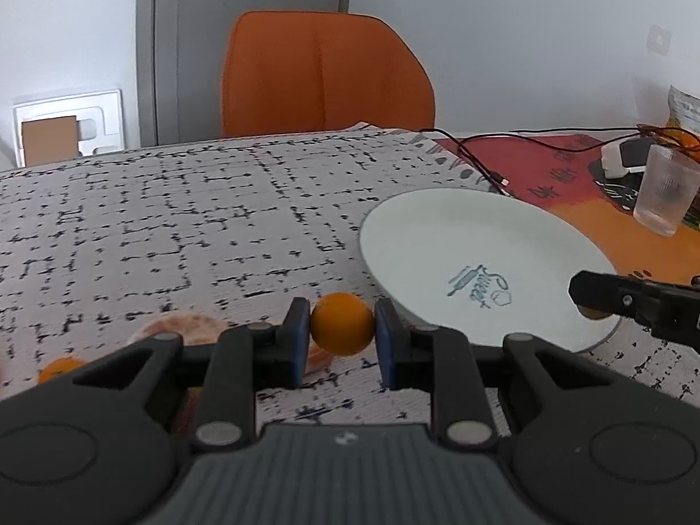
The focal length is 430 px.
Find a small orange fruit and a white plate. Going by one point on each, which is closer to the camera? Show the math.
Small orange fruit: at (341, 319), depth: about 13.3 cm
White plate: at (484, 265), depth: about 34.1 cm
Depths: 13.3 < 34.1
Closer to the camera: small orange fruit
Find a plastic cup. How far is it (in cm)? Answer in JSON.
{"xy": [672, 179], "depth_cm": 41.8}
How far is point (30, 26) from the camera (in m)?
1.175
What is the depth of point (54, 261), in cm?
28.3
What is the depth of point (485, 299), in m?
0.304
